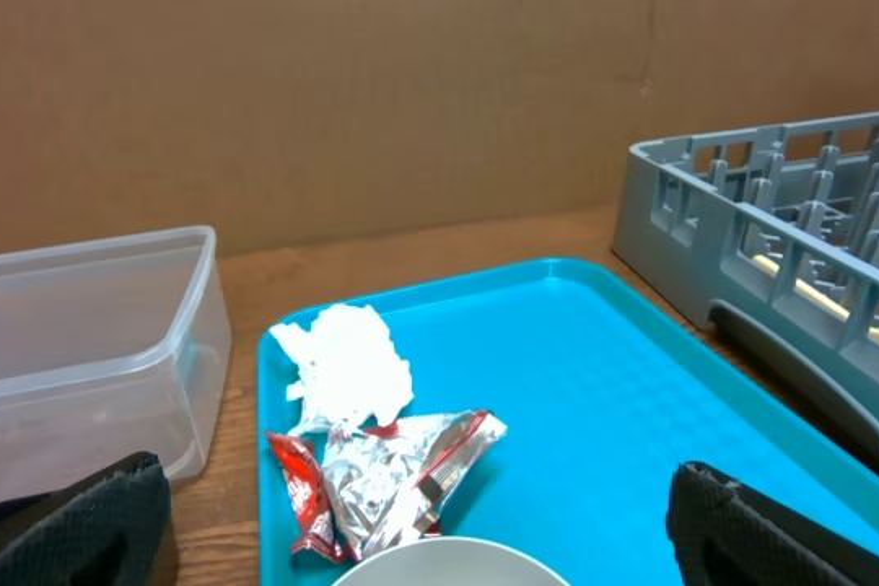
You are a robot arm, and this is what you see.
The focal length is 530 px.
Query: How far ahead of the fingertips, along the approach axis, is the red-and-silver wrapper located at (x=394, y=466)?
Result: 13.9 cm
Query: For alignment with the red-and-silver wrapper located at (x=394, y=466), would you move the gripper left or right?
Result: Left
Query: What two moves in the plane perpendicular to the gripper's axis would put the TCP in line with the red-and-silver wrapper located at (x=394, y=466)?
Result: 1.3 cm to the left, 13.0 cm down
